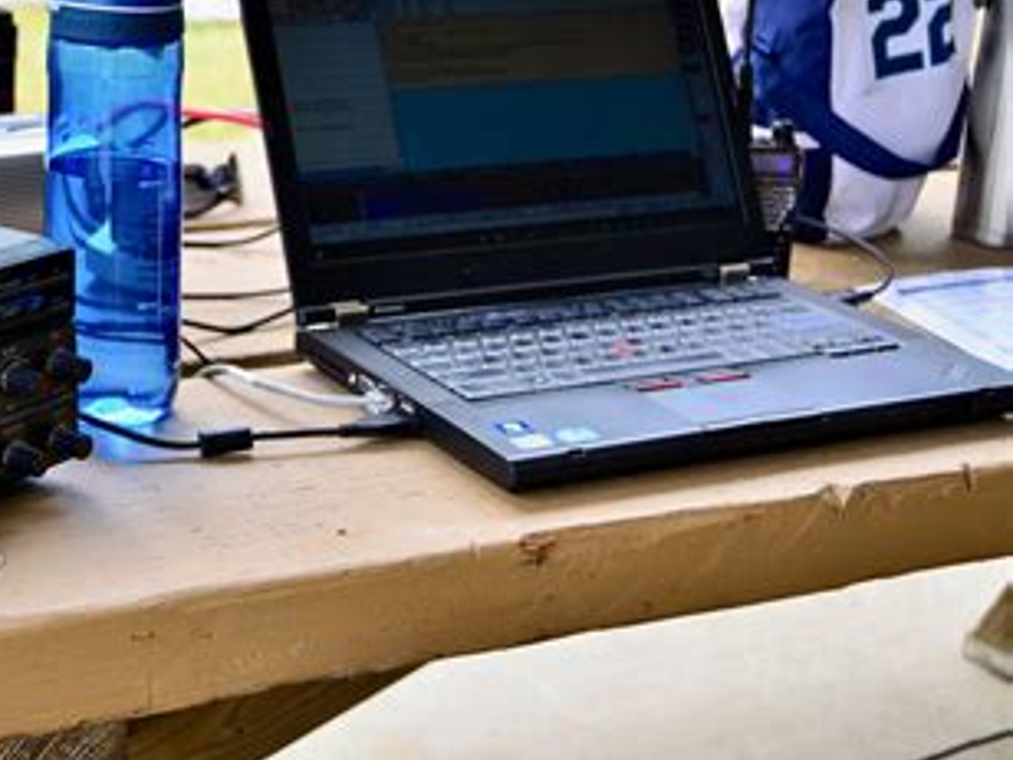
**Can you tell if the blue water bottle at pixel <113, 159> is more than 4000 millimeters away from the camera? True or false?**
False

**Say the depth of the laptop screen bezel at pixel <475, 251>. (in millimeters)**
The laptop screen bezel at pixel <475, 251> sits about 1836 millimeters away.

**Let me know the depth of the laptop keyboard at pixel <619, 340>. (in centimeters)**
Approximately 178.7 centimeters.

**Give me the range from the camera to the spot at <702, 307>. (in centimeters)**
Depth: 185.1 centimeters.

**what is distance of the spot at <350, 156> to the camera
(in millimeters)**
1810 millimeters from the camera.

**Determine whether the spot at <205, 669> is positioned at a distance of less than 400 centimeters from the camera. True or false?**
True

